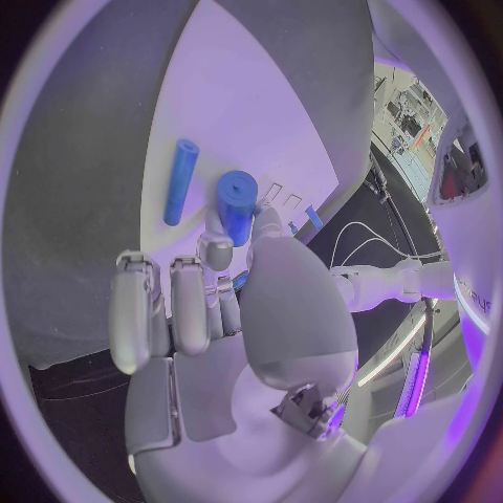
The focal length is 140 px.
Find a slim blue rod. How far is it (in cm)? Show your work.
Pixel: (180, 181)
Edge pixels: (170, 225), (189, 141)
Size in pixels = √((189 − 170)² + (225 − 141)²) = 86 px
True size ≈ 5.0 cm
Distance from the camera = focal length × true size / size in pixels = 140 × 5.0 / 86 = 8.1 cm
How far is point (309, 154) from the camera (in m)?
0.154
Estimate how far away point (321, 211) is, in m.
0.385
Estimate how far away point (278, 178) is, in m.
0.155
